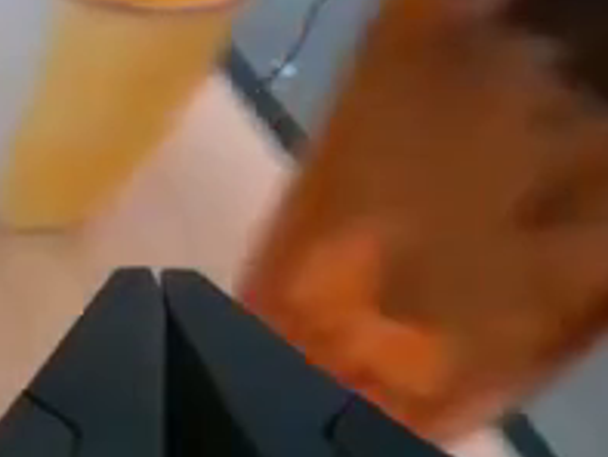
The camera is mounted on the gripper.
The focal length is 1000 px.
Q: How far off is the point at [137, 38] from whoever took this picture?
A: 239mm
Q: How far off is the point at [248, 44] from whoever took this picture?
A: 2045mm
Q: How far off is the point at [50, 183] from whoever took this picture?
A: 281mm
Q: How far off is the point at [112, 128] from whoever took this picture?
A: 266mm
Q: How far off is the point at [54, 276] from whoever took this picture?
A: 297mm
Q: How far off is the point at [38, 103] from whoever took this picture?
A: 248mm
